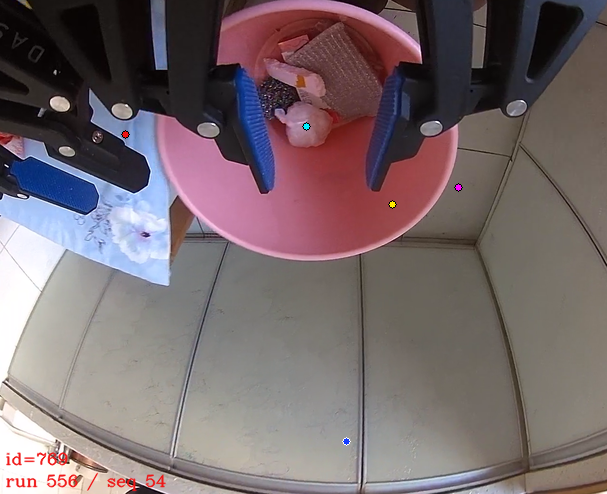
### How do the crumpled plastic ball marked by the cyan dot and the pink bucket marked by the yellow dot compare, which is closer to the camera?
the pink bucket

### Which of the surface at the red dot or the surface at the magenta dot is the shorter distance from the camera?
the surface at the red dot

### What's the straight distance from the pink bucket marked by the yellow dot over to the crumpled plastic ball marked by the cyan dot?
16.2 centimetres

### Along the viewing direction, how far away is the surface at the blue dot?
49.0 centimetres

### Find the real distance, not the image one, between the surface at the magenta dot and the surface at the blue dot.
68.5 centimetres

